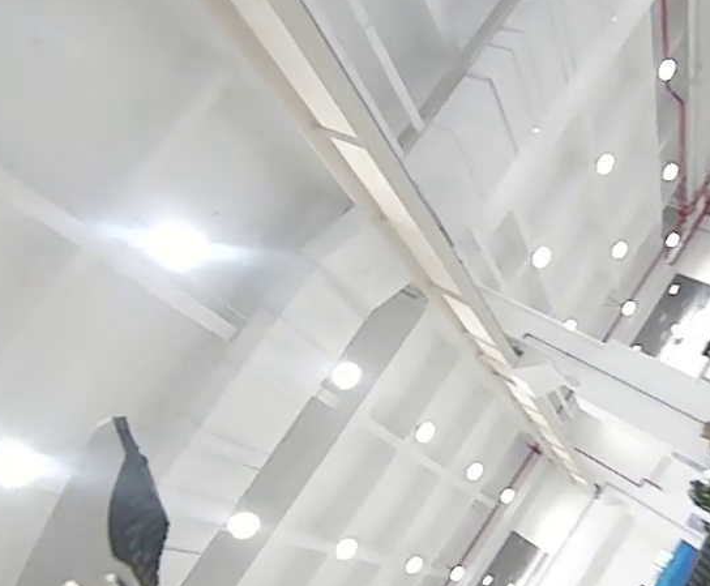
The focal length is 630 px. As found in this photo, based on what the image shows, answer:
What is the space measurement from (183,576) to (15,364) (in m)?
1.785

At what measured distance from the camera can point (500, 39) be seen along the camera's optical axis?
4320 millimetres

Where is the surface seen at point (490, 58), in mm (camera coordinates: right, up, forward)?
(860, 1521, 4286)

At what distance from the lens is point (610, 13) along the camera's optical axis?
4761 mm

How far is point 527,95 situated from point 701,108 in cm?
326.6

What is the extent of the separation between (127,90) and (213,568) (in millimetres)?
3069

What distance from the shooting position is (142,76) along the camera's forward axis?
3399 millimetres

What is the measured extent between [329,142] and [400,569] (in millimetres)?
4260

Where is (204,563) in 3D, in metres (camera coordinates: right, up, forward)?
(-1.085, -1.874, 4.263)

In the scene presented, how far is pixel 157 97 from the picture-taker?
3.469 m

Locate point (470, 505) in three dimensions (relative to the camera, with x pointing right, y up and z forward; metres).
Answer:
(1.181, -2.218, 6.420)

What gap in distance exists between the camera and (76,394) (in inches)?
138.33

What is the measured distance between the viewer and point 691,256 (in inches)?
258.06

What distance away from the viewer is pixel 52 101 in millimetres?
3166

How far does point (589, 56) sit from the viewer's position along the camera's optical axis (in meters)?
4.804

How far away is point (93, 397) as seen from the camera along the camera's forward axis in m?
3.576

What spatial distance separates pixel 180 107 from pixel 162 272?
2.898 feet

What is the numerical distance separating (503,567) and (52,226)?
533.4 centimetres
